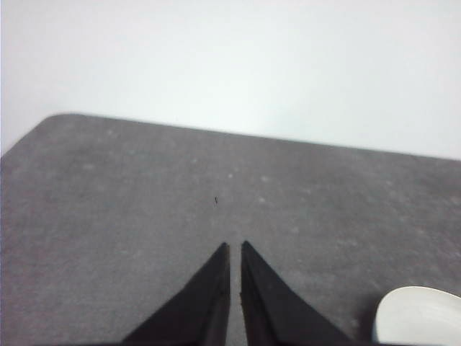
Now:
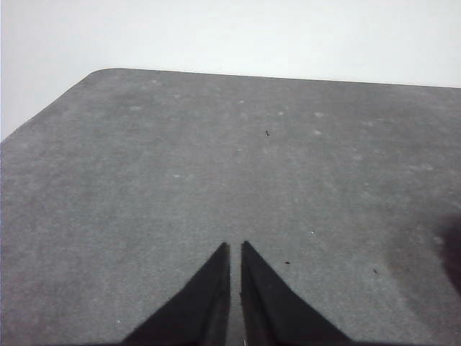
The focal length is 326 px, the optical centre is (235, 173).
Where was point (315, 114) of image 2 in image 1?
[262, 178]
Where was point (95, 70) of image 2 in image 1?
[49, 115]
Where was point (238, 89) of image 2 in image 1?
[193, 145]
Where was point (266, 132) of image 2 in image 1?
[215, 199]
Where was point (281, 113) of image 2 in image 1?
[230, 176]
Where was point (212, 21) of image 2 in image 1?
[171, 79]
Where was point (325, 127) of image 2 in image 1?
[270, 194]
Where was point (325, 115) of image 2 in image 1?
[271, 180]
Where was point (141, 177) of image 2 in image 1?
[90, 254]
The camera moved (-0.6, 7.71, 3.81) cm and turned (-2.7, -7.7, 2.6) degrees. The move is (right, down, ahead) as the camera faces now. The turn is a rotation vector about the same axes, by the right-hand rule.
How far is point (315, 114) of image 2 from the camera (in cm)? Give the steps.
In image 1: (262, 178)
Lens distortion: small
Without the rotation = (262, 178) rotated by (2.7, 7.7, -2.6) degrees = (307, 160)
Disparity in y = 160 − 114 = 46 px
Pixels from centre = 160 − 173 = -13 px
Depth = (focal length × move down − pixels from centre × move ahead) ÷ disparity = (326 × 7.71 − (-13) × 3.81) ÷ 46 = (2513.46 − (-49.53)) ÷ 46 = 2562.99 ÷ 46 = 55.7 cm
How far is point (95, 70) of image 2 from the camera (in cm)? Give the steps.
In image 1: (49, 115)
Lens distortion: small
Without the rotation = (49, 115) rotated by (2.7, 7.7, -2.6) degrees = (99, 110)
Disparity in y = 110 − 70 = 40 px
Pixels from centre = 110 − 173 = -63 px
Depth = (focal length × move down − pixels from centre × move ahead) ÷ disparity = (326 × 7.71 − (-63) × 3.81) ÷ 40 = (2513.46 − (-240.03)) ÷ 40 = 2753.49 ÷ 40 = 68.8 cm
